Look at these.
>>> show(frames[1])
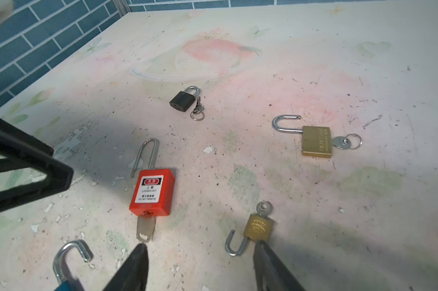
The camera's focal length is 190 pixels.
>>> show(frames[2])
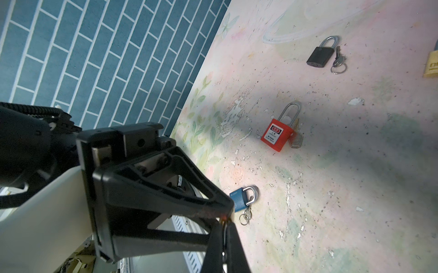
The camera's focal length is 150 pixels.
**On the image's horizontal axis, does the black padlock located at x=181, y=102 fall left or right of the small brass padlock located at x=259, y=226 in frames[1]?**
Left

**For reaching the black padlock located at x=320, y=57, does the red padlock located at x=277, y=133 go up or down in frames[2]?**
Up

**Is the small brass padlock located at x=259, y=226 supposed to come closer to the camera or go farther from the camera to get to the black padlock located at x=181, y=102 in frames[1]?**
Farther

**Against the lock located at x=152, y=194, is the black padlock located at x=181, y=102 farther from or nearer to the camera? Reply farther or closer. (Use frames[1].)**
Farther

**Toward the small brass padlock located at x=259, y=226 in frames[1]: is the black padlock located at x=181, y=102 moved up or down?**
Down

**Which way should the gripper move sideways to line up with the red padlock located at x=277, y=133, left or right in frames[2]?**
Right

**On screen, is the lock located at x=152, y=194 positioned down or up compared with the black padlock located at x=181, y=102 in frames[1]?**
Down

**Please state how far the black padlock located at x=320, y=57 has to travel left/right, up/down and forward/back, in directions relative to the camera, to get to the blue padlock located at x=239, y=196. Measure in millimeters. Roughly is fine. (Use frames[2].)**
Left by 135 mm, down by 238 mm, forward by 37 mm

